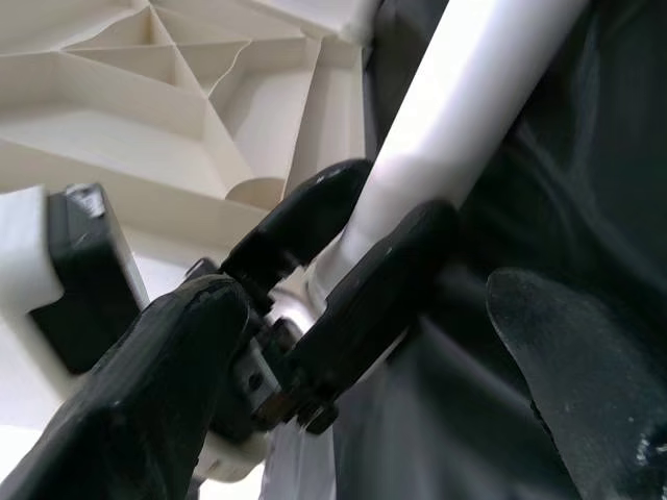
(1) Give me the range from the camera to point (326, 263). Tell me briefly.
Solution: I'd estimate 0.172 metres.
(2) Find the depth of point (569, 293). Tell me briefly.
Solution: Somewhere near 0.074 metres.
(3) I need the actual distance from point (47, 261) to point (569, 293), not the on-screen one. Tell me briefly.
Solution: Around 0.101 metres, point to point.
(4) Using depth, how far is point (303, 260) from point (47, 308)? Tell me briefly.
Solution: It comes to 0.098 metres.
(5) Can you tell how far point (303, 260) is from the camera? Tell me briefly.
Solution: Roughly 0.175 metres.
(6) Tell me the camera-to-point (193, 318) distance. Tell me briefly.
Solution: 0.074 metres or so.
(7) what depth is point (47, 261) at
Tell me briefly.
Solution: It's about 0.086 metres away.
